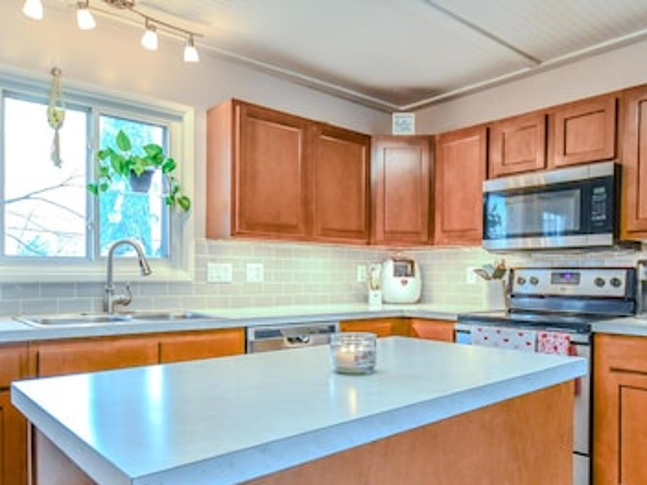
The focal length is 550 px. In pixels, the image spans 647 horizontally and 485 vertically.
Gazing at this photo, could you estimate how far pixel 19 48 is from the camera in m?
2.76

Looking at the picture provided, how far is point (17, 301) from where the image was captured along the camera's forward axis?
2.68 m

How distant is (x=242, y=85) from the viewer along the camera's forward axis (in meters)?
3.47

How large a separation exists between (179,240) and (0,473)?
4.82 feet

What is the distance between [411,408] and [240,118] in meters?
2.50

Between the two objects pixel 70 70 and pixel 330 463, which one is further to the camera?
pixel 70 70

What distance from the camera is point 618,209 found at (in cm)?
268

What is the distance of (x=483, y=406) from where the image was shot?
3.38 ft

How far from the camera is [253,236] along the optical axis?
314 centimetres

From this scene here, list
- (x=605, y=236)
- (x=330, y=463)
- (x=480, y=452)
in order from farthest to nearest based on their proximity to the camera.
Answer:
1. (x=605, y=236)
2. (x=480, y=452)
3. (x=330, y=463)

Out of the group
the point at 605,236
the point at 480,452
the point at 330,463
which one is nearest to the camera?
the point at 330,463

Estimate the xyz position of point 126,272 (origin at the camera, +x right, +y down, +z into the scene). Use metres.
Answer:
(-1.04, 0.17, 3.00)

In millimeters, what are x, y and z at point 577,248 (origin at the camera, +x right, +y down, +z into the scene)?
(1349, 32, 2779)

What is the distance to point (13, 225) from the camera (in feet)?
9.03

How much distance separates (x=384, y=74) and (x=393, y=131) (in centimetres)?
62

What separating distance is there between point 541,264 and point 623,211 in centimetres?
65

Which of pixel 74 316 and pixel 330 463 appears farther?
pixel 74 316

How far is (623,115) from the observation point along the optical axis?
2697 mm

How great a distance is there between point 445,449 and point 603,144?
7.73ft

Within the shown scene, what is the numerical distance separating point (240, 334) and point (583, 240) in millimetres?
1819

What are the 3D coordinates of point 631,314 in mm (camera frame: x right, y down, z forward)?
(1616, 378, 2710)

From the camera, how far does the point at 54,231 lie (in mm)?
2858

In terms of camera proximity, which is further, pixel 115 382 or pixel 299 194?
pixel 299 194
